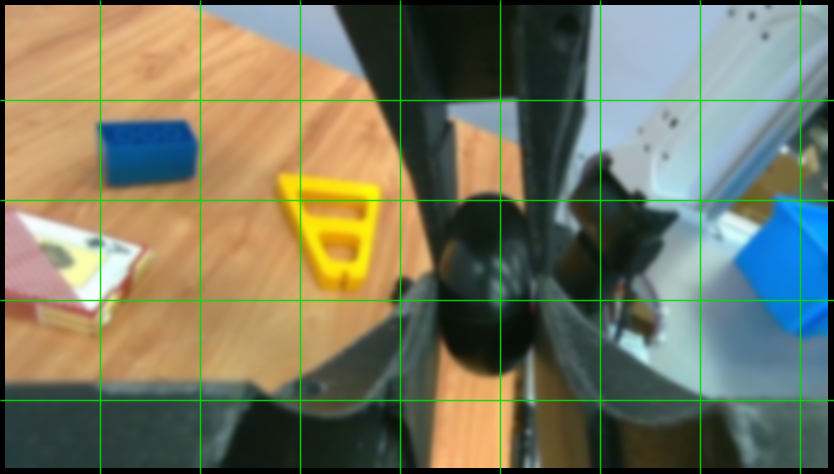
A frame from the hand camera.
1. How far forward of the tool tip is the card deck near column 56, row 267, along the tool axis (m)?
0.106 meters.
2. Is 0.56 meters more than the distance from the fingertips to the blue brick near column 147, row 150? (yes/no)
Yes.
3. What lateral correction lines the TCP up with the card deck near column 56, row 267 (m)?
Left 0.277 meters.
